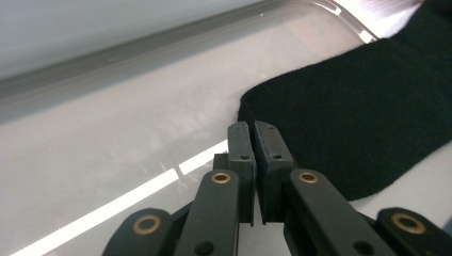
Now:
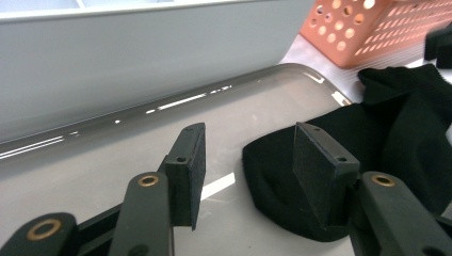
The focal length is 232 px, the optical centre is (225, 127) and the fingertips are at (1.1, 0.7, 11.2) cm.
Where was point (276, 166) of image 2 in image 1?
[278, 119]
